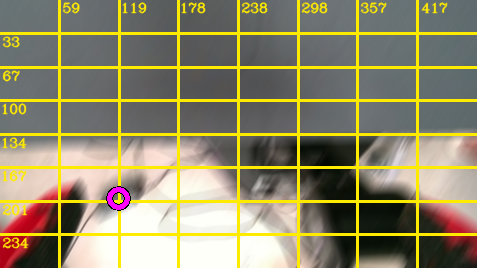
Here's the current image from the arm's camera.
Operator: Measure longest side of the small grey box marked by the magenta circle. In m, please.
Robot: 0.22m
